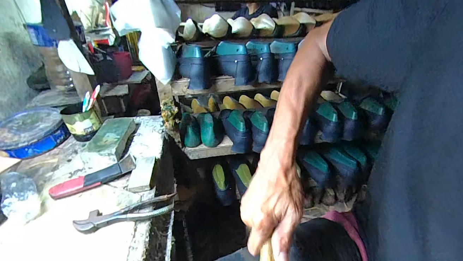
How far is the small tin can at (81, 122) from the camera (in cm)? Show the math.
Edge pixels: (69, 105), (90, 140)
Real size ≈ 12.6 cm
Size in the image = √((90 - 69)² + (140 - 105)²) = 41 px
Focal length ≈ 210 px
Distance = focal length × real size / size in the image = 210 × 12.6 / 41 = 64.5 cm
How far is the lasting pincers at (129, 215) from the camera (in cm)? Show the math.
Edge pixels: (73, 226), (173, 201)
Real size ≈ 20.7 cm
Size in the image = √((173 - 73)² + (226 - 201)²) = 103 px
Distance = focal length × real size / size in the image = 210 × 20.7 / 103 = 42.2 cm
